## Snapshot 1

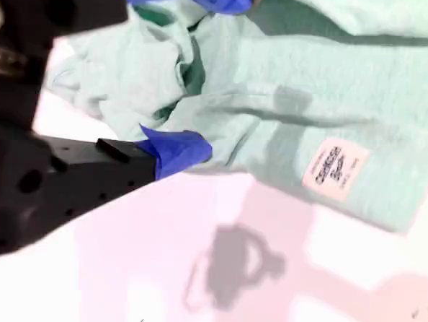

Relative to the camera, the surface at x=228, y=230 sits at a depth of 17.6 cm.
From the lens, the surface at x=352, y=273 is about 13.5 cm away.
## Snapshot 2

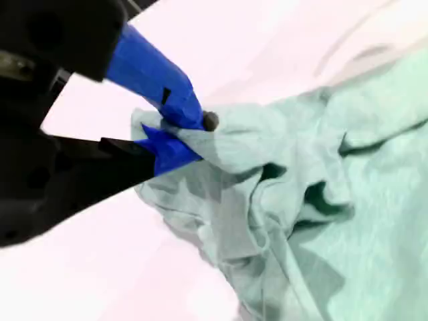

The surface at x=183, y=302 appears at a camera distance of 16.8 cm.
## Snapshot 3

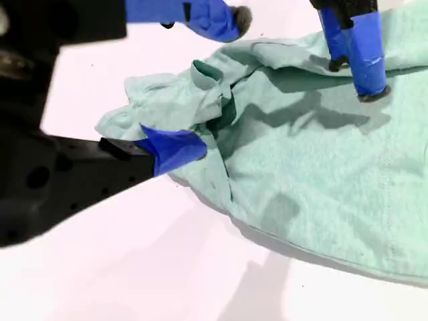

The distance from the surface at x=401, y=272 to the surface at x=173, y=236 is 13.3 cm.
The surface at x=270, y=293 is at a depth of 14.7 cm.
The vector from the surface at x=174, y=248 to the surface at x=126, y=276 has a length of 4.1 cm.
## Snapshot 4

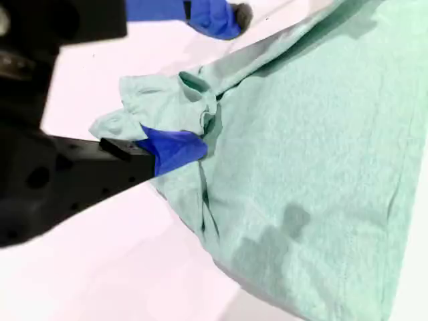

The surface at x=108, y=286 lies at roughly 21.2 cm from the camera.
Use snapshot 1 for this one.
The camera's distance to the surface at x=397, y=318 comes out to 12.4 cm.
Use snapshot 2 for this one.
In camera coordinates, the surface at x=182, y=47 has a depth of 30.5 cm.
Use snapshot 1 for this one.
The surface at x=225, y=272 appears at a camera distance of 17.8 cm.
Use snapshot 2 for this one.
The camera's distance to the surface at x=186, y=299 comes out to 16.8 cm.
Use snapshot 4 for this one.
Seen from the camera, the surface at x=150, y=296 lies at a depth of 18.9 cm.
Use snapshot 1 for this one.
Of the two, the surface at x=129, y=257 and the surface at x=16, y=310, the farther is the surface at x=16, y=310.
